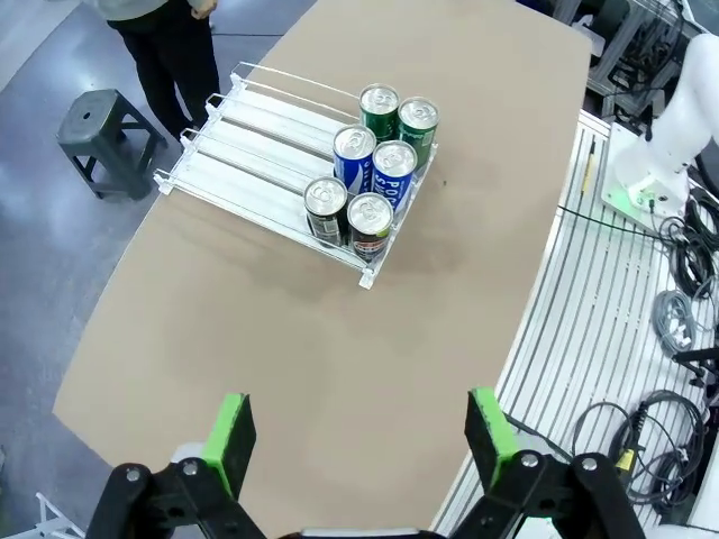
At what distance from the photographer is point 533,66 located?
0.690 m

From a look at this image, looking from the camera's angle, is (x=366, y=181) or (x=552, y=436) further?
(x=552, y=436)

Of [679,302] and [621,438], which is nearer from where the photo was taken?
[621,438]

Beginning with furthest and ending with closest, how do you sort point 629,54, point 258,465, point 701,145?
1. point 629,54
2. point 701,145
3. point 258,465

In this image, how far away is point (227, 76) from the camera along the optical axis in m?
1.797

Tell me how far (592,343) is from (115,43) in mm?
2798

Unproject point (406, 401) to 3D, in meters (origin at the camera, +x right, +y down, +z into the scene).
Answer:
(0.060, 0.172, 0.520)

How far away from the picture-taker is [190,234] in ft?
1.908

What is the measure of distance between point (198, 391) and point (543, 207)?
0.592 m

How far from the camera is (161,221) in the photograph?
0.588m

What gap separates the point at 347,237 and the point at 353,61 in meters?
0.370

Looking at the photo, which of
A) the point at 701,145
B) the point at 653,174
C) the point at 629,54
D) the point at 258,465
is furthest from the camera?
the point at 629,54

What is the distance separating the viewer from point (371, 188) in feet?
1.737

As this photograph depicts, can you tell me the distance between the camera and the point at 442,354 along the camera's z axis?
21.16 inches

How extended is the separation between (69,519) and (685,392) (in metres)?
2.145

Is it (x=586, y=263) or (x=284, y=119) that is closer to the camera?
(x=284, y=119)

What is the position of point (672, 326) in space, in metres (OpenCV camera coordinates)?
(0.658, 0.113, 0.673)

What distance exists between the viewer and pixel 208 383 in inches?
20.54

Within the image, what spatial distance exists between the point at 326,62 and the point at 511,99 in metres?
0.348

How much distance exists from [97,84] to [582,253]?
2.459 meters

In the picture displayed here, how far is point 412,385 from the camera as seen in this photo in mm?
525

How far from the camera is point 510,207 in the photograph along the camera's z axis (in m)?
0.600

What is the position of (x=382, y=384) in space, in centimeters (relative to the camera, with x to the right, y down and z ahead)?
(2.8, 14.9, 52.6)
